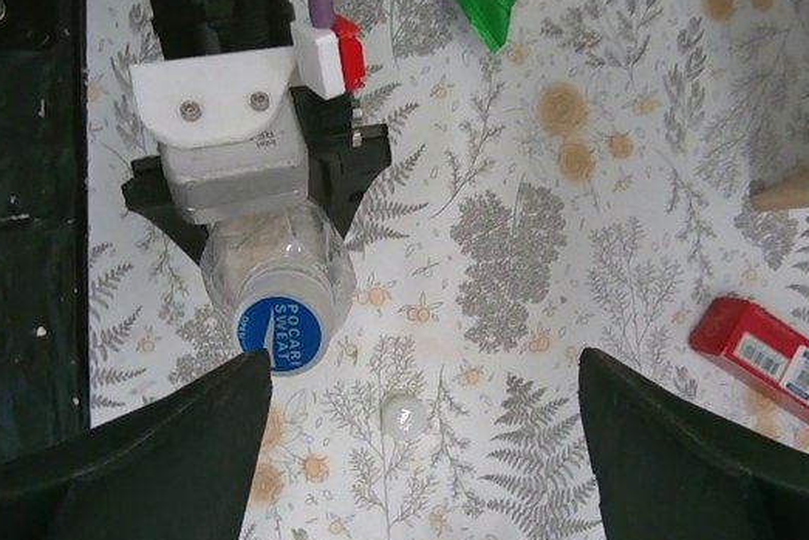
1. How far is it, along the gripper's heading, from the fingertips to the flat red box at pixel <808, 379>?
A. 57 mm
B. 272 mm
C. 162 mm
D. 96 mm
C.
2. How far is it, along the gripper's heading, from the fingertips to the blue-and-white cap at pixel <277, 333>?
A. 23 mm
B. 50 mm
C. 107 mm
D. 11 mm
A.
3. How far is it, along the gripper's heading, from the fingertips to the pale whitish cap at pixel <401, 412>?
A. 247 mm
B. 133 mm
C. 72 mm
B.
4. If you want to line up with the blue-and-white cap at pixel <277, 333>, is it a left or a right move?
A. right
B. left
B.
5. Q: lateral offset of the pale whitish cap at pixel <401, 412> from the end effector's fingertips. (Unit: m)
left 0.019 m
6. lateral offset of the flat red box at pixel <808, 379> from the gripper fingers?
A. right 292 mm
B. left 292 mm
A.
